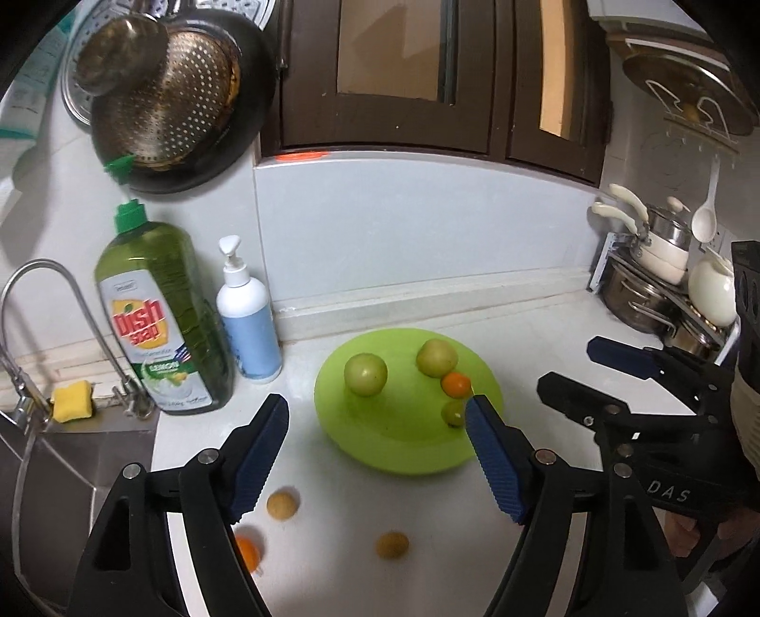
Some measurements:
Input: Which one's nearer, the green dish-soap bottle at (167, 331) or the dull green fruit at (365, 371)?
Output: the green dish-soap bottle
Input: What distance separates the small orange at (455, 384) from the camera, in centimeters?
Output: 32.8 cm
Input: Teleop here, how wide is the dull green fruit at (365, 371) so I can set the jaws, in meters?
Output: 0.049 m
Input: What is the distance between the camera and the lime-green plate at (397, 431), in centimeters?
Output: 30.2 cm
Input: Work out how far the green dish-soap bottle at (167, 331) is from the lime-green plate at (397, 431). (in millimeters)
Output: 259 mm
